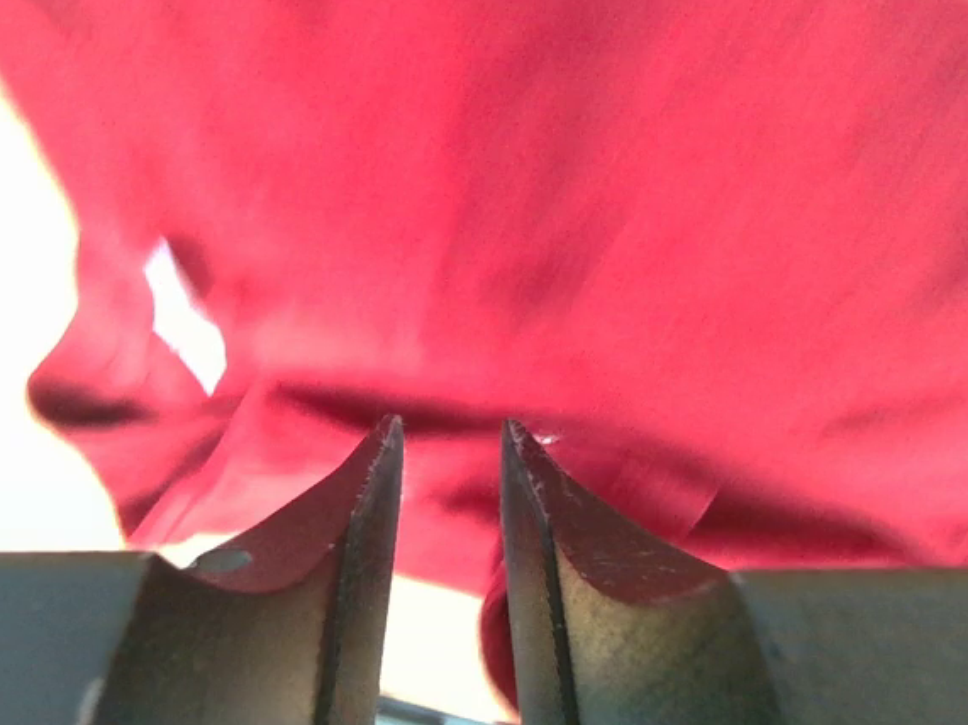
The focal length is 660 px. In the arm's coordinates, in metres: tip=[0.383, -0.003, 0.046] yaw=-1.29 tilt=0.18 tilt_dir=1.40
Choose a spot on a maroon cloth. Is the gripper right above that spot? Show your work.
Maroon cloth: at (634, 193)
Spot straight below the gripper: (464, 368)
Gap right in the picture ≈ 0.031 m
Gap up in the picture ≈ 0.053 m
Picture right, in the arm's axes = (cos(yaw), sin(yaw)) = (cos(-1.29), sin(-1.29)) = (0.277, -0.961)
Picture up, in the arm's axes = (-sin(yaw), cos(yaw)) = (0.961, 0.277)
Move = gap right × picture right + gap up × picture up = 0.031 × (0.277, -0.961) + 0.053 × (0.961, 0.277) = (0.060, -0.015) m
New position = tip + move = (0.383, -0.003) + (0.060, -0.015) = (0.443, -0.018) m
Length of the move = √(0.060² + (-0.015)²) = 0.062 m
Lined up (within 0.02 m)? 0.062 ≥ 0.02, so no
